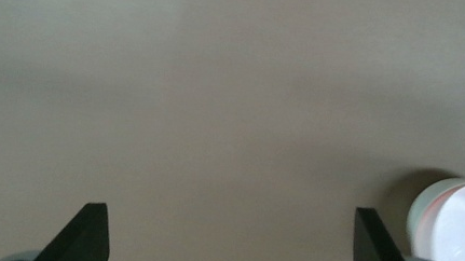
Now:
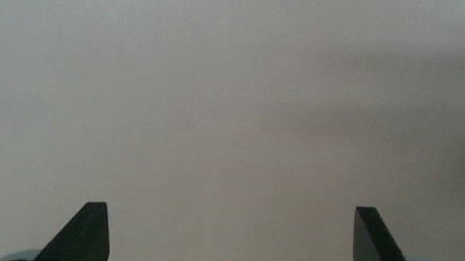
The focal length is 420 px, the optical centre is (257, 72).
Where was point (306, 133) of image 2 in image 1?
out of view
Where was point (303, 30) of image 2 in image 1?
[128, 139]
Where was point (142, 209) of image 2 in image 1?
out of view
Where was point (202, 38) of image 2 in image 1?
out of view
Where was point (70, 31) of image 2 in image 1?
out of view
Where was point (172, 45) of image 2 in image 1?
out of view
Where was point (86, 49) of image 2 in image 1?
out of view
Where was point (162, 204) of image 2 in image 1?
out of view
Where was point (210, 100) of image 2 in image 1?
out of view
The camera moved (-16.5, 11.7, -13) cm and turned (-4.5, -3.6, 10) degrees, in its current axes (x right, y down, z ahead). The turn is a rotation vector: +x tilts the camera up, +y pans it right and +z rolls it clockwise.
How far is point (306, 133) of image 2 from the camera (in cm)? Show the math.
Same point in image 1: out of view, so can't triangulate
Depth by eye ≈ 61.7 cm
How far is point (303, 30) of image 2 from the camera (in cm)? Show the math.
Same point in image 1: (128, 139)
Lens distortion: small
Without the rotation = (128, 139) rotated by (4.5, 3.6, -10) degrees = (168, 123)
Shift in x = 168 − 303 = -135 px
Pixels from centre = 168 − 257 = -89 px
Depth = (focal length × move right − pixels from centre × move ahead) / shift = (420 × (-16.5) − (-89) × (-13)) / (-135) = (-6930 − 1157) / (-135) = -8087 / (-135) = 59.9 cm
